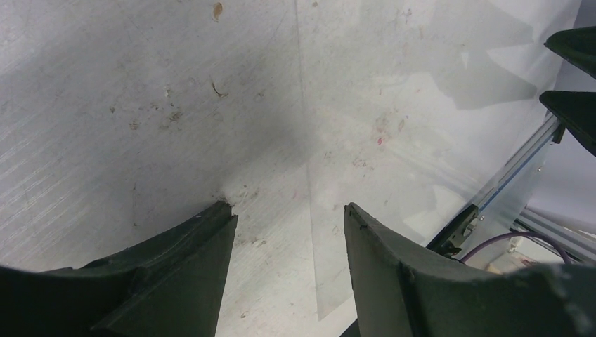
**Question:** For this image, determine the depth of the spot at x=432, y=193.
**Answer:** 29.5 cm.

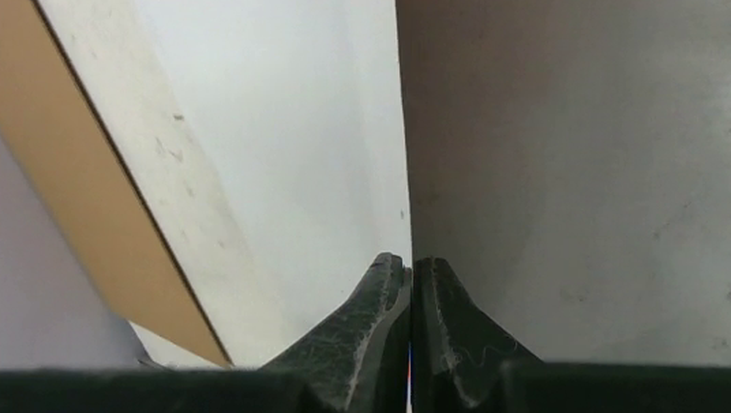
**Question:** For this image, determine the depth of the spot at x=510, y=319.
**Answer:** 29.2 cm.

